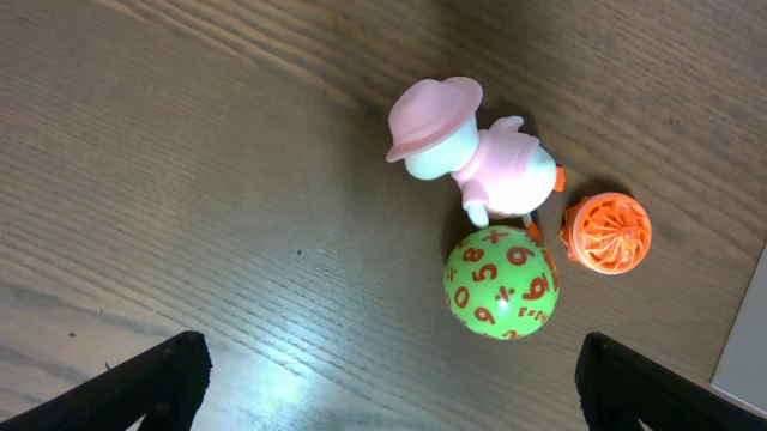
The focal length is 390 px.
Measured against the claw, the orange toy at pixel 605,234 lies right.
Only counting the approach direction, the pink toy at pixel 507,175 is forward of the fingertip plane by 139 millimeters.
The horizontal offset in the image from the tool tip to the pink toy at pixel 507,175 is 70 millimeters right.
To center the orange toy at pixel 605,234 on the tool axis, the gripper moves 139 millimeters right and 45 millimeters down.
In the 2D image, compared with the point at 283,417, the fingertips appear higher.
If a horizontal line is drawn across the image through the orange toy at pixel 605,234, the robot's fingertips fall below it.
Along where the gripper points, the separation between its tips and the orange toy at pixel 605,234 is 143 millimeters.
